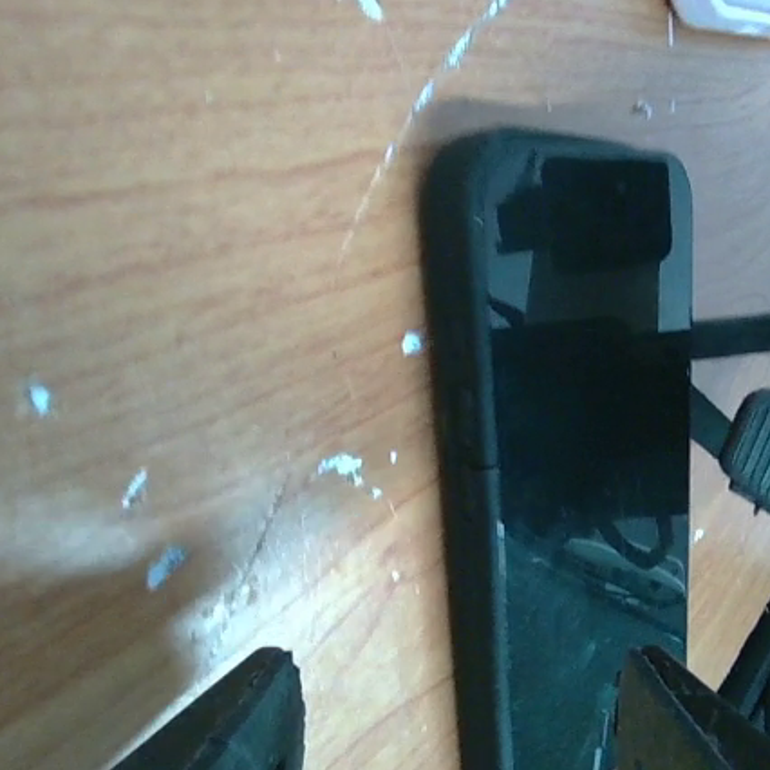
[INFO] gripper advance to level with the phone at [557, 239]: 70 mm.
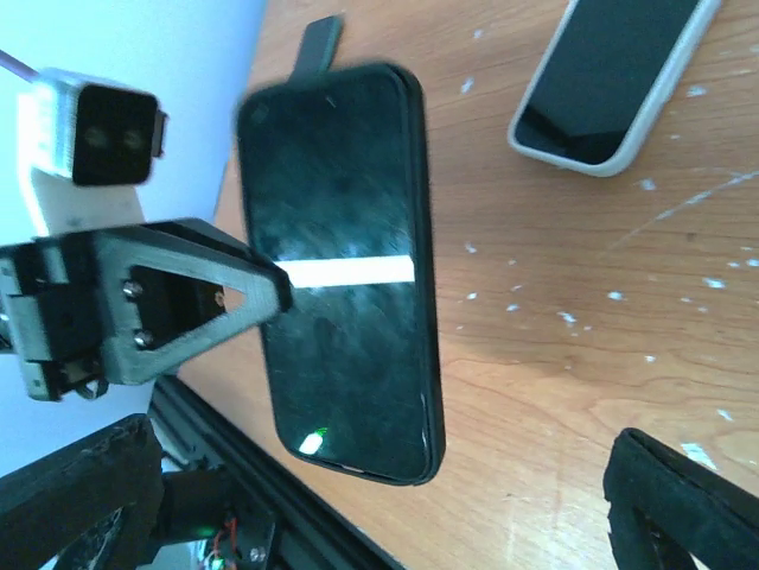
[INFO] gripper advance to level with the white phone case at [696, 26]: 171 mm.
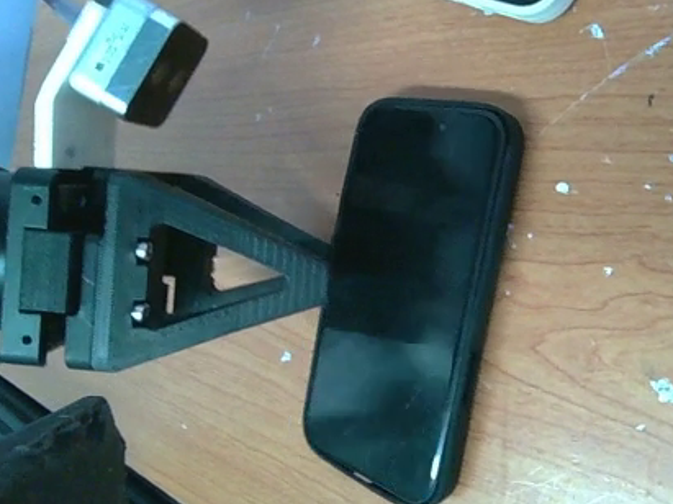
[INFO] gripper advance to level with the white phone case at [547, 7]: 163 mm.
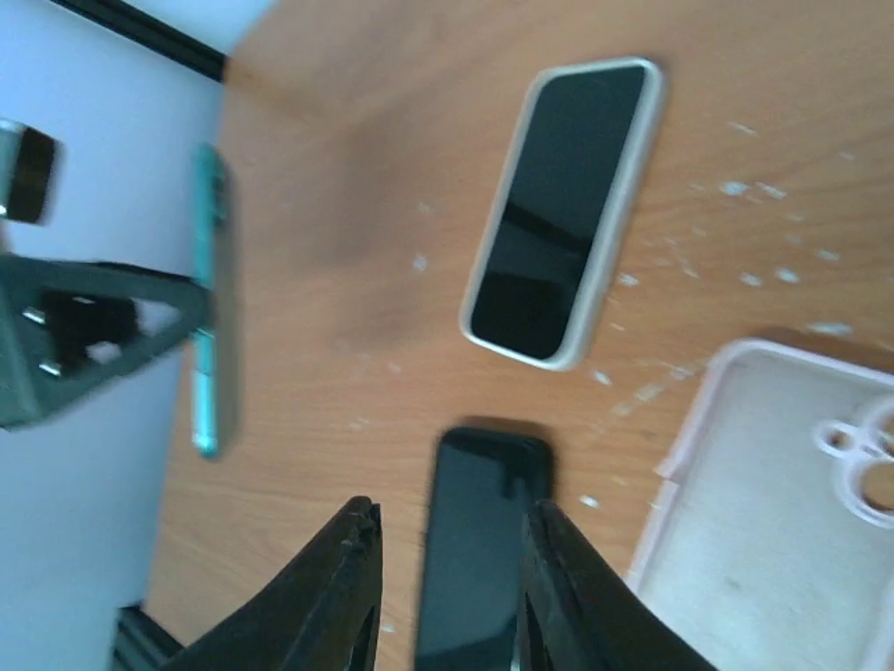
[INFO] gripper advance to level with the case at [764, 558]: 65 mm.
